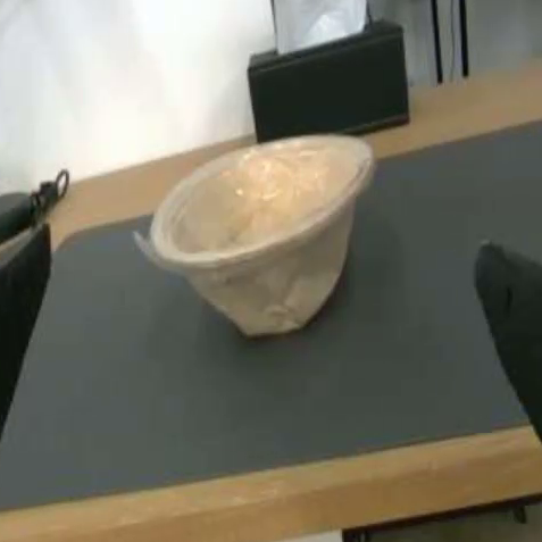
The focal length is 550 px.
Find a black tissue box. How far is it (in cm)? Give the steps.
Position in the image: (345, 85)
Endpoints: (250, 92), (406, 72)
Apparent size = √((406 - 250)² + (92 - 72)²) = 157 px
True size ≈ 19.5 cm
Depth = focal length · true size / apparent size = 550 · 19.5 / 157 = 68.3 cm
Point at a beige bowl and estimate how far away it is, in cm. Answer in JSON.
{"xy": [266, 252], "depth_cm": 31.0}
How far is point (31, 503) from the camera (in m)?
0.319
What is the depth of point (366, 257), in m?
0.434
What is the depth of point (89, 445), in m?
0.343
